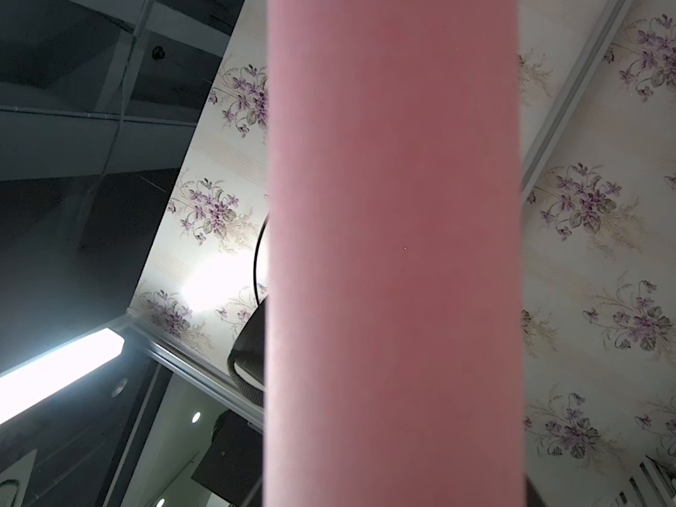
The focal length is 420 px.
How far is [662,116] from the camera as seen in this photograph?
22.56 inches

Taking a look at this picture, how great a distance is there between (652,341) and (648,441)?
0.521 feet

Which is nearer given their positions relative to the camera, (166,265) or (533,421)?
(533,421)

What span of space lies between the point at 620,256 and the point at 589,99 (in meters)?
0.24

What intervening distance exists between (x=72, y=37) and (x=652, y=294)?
2919 mm

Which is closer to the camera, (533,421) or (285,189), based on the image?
(285,189)

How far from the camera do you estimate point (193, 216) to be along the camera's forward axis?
83.0 cm

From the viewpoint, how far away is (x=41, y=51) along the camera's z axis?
2499mm

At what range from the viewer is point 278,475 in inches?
3.09

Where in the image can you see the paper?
(394,162)

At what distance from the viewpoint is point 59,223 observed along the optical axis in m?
2.89

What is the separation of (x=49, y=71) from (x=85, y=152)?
47.6 cm

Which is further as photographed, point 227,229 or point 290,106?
point 227,229

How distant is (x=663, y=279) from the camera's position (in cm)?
61.8

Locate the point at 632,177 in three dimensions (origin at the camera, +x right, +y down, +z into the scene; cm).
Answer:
(45.7, -10.8, 60.3)

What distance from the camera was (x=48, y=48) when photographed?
2.48m

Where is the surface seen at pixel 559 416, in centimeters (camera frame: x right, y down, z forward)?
(37.9, 25.7, 71.2)

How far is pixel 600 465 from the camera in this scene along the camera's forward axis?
707mm
